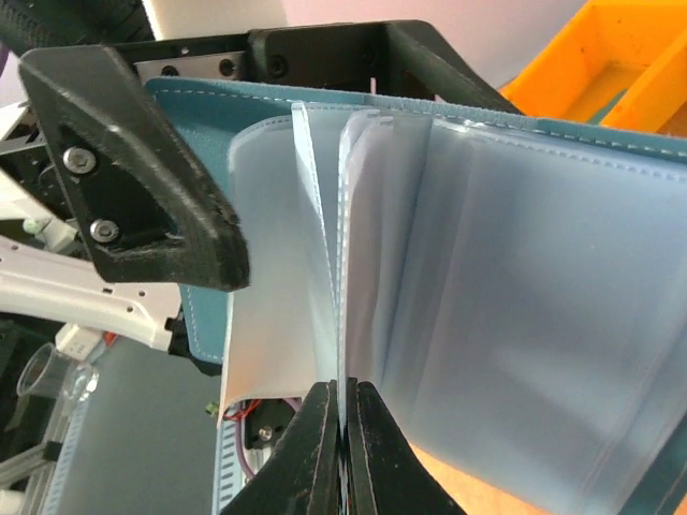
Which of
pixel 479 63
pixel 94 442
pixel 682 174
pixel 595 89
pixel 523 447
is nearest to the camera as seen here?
pixel 682 174

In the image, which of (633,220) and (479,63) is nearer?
(633,220)

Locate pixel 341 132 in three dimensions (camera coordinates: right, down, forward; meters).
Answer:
(0.000, -0.030, 0.105)

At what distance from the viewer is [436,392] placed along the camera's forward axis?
116 mm

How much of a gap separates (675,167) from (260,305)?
0.11m

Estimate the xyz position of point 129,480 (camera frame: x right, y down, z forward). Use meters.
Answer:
(-0.286, 0.306, 0.565)

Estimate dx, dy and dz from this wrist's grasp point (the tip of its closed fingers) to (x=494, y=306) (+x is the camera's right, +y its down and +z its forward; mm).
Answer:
(35, -22, 4)

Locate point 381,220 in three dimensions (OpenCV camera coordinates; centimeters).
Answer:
(1.1, -0.9, 10.9)

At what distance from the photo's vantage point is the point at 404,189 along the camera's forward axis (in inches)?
4.22

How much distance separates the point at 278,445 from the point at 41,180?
0.808ft

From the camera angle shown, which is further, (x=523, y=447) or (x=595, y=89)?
(x=595, y=89)

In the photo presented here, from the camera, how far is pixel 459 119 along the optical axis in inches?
3.93

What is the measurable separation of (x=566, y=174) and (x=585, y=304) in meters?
0.03

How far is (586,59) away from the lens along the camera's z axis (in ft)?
1.45

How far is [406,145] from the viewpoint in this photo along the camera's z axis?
10.4 centimetres

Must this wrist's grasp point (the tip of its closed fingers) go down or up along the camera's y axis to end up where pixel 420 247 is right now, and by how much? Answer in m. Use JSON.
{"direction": "up", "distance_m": 0.036}

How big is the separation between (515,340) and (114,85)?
4.37 inches

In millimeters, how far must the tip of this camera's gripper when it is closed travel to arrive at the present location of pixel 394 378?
32

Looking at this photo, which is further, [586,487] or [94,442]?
[94,442]

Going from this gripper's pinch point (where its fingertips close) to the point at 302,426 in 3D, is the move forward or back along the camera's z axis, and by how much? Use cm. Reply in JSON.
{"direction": "back", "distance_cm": 2.6}

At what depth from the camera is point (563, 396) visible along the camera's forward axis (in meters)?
0.09

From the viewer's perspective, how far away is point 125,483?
0.57 metres

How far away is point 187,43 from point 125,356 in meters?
0.73

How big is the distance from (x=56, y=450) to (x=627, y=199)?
0.88m

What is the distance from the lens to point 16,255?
365 millimetres

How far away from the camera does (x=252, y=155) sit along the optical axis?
0.387 ft

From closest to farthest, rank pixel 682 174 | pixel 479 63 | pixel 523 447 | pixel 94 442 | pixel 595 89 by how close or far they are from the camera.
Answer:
pixel 682 174
pixel 523 447
pixel 595 89
pixel 479 63
pixel 94 442
